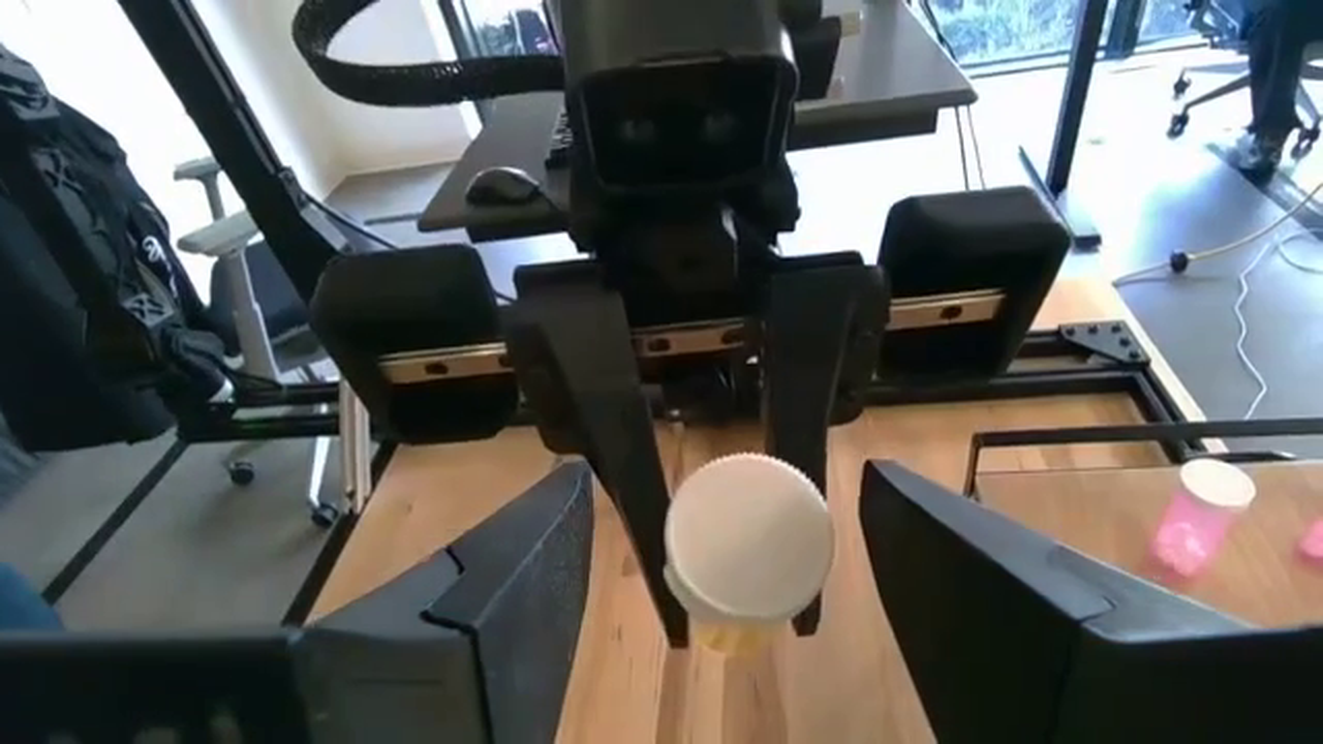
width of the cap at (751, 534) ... 2.6 centimetres
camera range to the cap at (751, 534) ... 10.3 centimetres
